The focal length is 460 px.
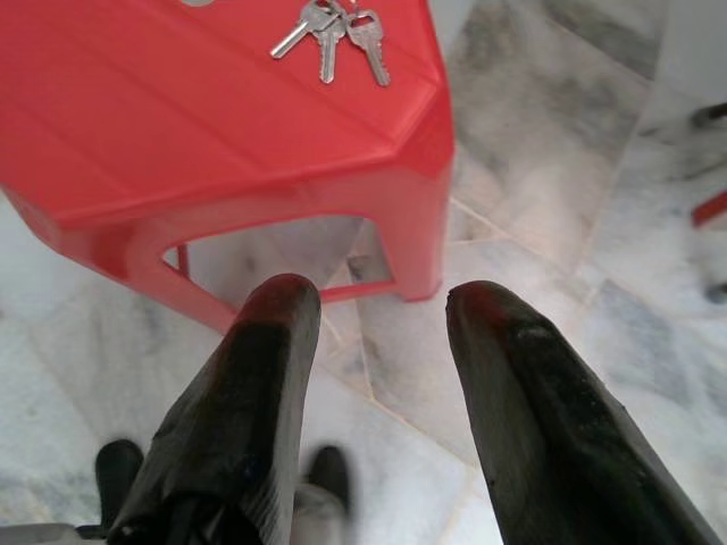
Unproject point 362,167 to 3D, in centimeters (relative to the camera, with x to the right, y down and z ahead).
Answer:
(0.2, -5.3, 23.9)

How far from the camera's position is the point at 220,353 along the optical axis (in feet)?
0.220

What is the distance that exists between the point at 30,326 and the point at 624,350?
2.885ft

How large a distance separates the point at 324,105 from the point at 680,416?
2.208 ft

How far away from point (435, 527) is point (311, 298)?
2.063ft

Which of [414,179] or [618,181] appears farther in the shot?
[618,181]

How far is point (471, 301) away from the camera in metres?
0.088

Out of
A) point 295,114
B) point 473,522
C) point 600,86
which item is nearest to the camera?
point 295,114

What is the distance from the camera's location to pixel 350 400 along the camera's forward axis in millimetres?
641

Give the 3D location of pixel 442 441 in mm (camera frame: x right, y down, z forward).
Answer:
(115, 241, 627)

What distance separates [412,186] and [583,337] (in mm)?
504

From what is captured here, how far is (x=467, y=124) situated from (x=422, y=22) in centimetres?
48.1

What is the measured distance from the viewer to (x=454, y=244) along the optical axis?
67.8 centimetres

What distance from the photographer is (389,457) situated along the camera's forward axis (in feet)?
2.053

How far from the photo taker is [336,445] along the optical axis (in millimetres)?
631

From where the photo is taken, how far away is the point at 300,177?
24.1 centimetres

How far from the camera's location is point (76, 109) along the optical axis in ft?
0.859

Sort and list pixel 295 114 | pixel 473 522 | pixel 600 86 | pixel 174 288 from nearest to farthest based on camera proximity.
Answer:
pixel 295 114, pixel 174 288, pixel 473 522, pixel 600 86

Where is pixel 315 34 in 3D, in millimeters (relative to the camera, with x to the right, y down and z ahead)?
(-25, -130, 251)

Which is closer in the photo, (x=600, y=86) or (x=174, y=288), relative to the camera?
(x=174, y=288)

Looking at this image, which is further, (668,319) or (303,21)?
(668,319)

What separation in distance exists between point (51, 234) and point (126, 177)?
0.060m

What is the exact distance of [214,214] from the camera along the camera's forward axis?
0.255m
